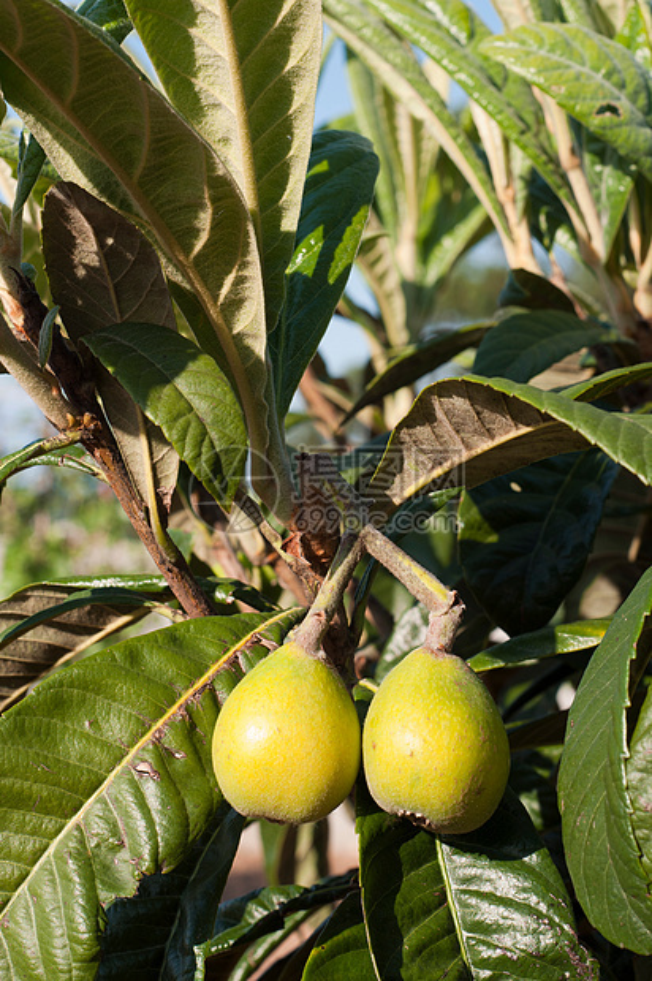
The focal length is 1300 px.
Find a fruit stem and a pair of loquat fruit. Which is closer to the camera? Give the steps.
Fruit stem: at (329, 594), depth ≈ 33.2 cm
Pair of loquat fruit: at (396, 746), depth ≈ 30.1 cm
Depths: 30.1 < 33.2
Closer to the camera: pair of loquat fruit
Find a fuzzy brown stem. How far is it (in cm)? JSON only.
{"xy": [146, 532], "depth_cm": 37.2}
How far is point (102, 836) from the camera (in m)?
0.320
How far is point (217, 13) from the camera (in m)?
0.328
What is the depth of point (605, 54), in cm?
47.3
